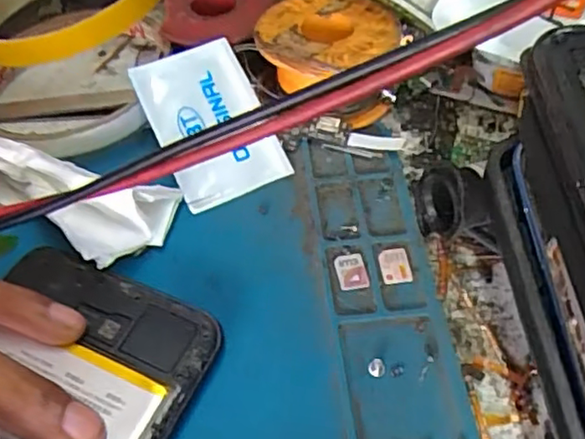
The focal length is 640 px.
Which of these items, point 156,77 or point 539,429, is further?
point 156,77

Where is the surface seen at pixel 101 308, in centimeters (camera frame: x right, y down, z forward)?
(-5.7, 2.6, 18.6)

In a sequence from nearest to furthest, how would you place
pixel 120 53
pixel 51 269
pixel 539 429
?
1. pixel 539 429
2. pixel 51 269
3. pixel 120 53

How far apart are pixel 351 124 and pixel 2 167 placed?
0.13m

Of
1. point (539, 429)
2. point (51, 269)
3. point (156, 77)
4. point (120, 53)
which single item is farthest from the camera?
point (120, 53)

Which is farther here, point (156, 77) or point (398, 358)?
point (156, 77)

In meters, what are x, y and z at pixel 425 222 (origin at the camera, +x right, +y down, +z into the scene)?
(0.043, 0.001, 0.209)

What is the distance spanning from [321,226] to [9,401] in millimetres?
109

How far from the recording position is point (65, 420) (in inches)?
6.11

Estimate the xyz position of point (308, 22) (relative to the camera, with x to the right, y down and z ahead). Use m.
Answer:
(0.006, -0.077, 0.248)

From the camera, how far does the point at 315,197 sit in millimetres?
222

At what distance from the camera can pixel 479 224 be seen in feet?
0.67

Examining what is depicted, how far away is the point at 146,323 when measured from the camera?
183 millimetres

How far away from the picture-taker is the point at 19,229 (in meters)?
0.21

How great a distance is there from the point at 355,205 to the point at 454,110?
0.06m

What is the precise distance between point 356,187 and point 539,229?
7.8cm

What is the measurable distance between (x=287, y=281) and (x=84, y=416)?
0.07m

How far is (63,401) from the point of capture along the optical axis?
157 millimetres

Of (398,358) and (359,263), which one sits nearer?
(398,358)

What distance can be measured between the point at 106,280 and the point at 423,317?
96 mm

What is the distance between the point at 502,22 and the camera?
0.12 metres

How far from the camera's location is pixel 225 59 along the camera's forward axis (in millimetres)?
241

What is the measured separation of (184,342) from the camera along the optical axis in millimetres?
178
